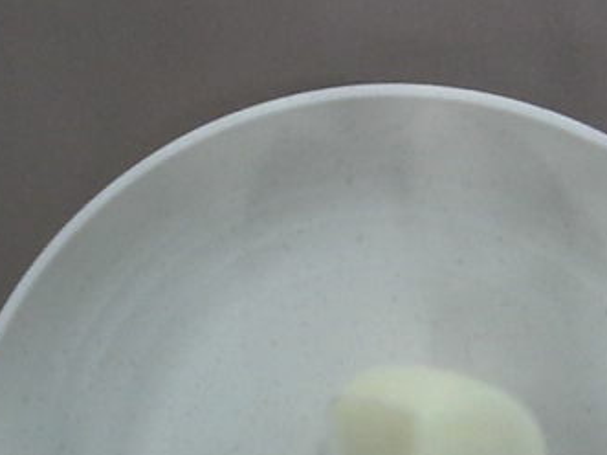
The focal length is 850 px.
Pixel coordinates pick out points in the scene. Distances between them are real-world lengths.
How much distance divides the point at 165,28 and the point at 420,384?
0.371 ft

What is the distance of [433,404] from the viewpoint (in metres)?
0.19

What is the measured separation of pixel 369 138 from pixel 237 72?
4.6cm

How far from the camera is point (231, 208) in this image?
203mm

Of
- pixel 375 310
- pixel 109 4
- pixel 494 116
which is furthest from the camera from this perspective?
pixel 109 4

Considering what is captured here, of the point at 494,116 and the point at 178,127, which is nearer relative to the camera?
the point at 494,116

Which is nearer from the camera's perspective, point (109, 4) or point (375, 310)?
point (375, 310)

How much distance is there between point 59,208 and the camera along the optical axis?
22.5 centimetres

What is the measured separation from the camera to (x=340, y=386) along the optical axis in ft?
0.68

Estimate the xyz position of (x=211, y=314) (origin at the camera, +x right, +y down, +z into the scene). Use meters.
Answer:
(-0.022, 0.021, 0.209)

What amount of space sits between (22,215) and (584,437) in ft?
0.49

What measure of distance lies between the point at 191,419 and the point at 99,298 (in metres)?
0.04

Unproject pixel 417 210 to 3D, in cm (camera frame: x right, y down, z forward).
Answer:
(2.7, -0.4, 20.4)

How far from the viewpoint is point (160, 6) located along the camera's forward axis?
22.6 centimetres

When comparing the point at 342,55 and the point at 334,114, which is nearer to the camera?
the point at 334,114

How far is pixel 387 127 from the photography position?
7.61 inches

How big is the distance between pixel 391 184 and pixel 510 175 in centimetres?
2.8

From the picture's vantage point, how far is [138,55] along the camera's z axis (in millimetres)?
225

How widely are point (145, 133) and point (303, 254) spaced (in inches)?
2.15

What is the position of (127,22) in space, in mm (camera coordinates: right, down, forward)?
(-47, -55, 226)

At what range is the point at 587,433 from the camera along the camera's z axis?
0.651ft

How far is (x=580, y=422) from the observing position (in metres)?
0.20

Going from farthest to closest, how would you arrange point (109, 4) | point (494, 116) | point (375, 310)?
1. point (109, 4)
2. point (375, 310)
3. point (494, 116)
